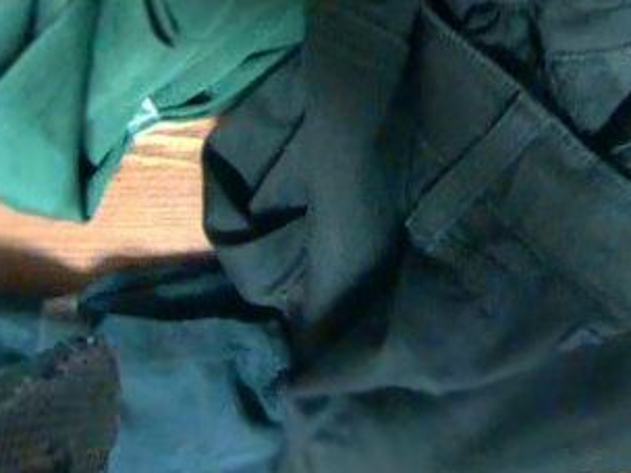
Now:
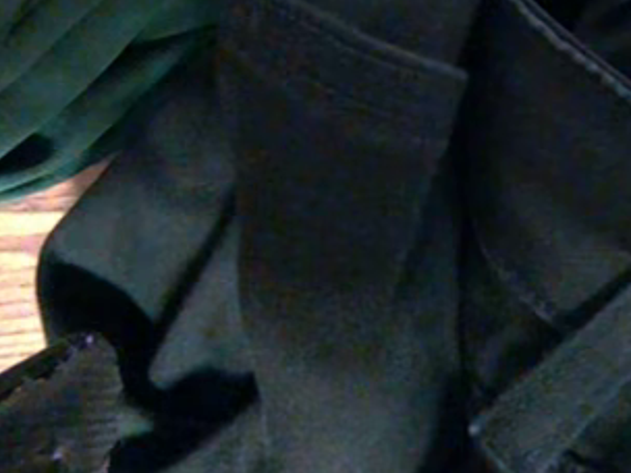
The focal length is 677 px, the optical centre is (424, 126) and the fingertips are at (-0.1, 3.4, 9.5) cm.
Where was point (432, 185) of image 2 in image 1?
[392, 95]
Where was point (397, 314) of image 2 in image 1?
[374, 159]
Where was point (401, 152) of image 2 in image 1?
[380, 78]
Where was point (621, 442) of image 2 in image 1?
[477, 228]
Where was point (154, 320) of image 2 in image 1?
[251, 186]
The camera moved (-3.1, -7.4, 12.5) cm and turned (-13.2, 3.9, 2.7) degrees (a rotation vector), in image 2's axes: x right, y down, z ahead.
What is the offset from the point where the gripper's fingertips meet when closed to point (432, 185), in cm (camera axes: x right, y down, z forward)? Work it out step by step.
In image 1: (392, 95)
Lens distortion: small
Corrected for the turn = (392, 95) rotated by (13.2, -3.9, -2.7) degrees = (338, -64)
Disparity in y = -64 - 185 = -249 px
Pixels from centre = -64 - 126 = -190 px
Depth = (focal length × move down - pixels from centre × move ahead) / disparity = (677 × (-7.4) - (-190) × 12.5) / (-249) = (-5009.8 - (-2375)) / (-249) = -2634.8 / (-249) = 10.6 cm
Right of the camera = (x - centre x) × depth / focal length = (432 - 424) × 10.6 / 677 = 0.1 cm
Down from the camera = (y - centre y) × depth / focal length = (185 - 126) × 10.6 / 677 = 0.9 cm
From the fingertips = (right, down, depth) - fingertips = (0.1, 0.9, 10.6) - (-0.1, 3.4, 9.5) = (0.2, -2.5, 1.1) cm
Would closing now pinch that exact spot? no
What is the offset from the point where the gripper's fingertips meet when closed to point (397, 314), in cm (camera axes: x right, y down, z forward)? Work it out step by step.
In image 1: (374, 159)
Lens distortion: small
Corrected for the turn = (374, 159) rotated by (13.2, -3.9, -2.7) degrees = (324, 5)
Disparity in y = 5 - 314 = -309 px
Pixels from centre = 5 - 126 = -121 px
Depth = (focal length × move down - pixels from centre × move ahead) / disparity = (677 × (-7.4) - (-121) × 12.5) / (-309) = (-5009.8 - (-1512.5)) / (-309) = -3497.3 / (-309) = 11.3 cm
Right of the camera = (x - centre x) × depth / focal length = (397 - 424) × 11.3 / 677 = -0.5 cm
Down from the camera = (y - centre y) × depth / focal length = (314 - 126) × 11.3 / 677 = 3.1 cm
From the fingertips = (right, down, depth) - fingertips = (-0.5, 3.1, 11.3) - (-0.1, 3.4, 9.5) = (-0.4, -0.3, 1.8) cm
Would closing now pinch that exact spot? no
